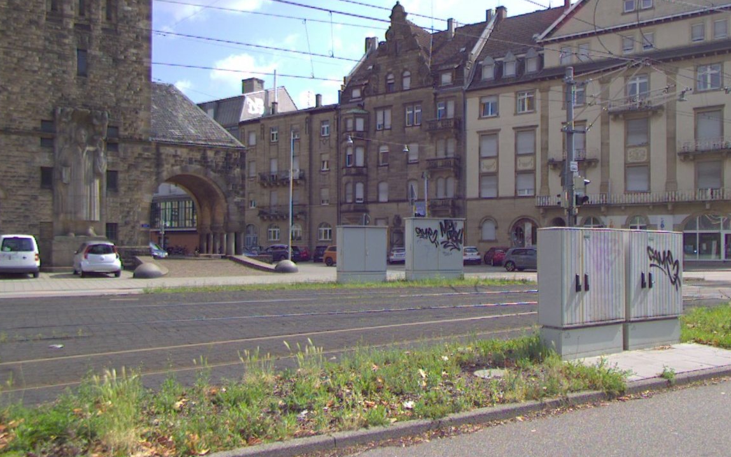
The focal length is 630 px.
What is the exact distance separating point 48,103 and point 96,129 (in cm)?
246

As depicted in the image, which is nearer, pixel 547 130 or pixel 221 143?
pixel 221 143

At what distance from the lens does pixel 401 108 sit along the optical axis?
62.5 meters

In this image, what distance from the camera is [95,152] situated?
3287 centimetres

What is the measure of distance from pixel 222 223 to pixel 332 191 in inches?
1209

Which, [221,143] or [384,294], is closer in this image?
[384,294]

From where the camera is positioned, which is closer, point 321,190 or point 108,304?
point 108,304

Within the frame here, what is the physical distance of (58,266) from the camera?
31.3 metres

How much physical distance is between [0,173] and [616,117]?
43.3 meters

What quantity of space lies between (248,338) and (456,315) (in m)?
3.89

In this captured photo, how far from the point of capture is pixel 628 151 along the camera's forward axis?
49.9 meters

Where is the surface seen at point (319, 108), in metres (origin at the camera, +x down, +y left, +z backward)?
(-12.53, 4.99, -68.61)

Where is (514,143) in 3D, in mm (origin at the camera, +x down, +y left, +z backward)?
(-7242, -13316, -55711)

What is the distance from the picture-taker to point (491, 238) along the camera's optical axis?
56591 mm

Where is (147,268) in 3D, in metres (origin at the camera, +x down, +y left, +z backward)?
(1.73, 9.81, -28.39)

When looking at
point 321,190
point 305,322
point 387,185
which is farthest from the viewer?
point 321,190

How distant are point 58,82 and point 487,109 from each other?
36.9 metres

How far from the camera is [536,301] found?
7.16m

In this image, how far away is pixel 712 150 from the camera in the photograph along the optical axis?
46428 millimetres

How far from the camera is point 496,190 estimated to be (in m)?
56.4

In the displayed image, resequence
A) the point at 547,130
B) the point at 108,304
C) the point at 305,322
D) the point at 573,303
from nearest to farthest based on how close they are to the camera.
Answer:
1. the point at 573,303
2. the point at 305,322
3. the point at 108,304
4. the point at 547,130

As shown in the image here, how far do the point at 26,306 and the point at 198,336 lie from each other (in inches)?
222

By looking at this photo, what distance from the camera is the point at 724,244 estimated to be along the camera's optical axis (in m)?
46.0
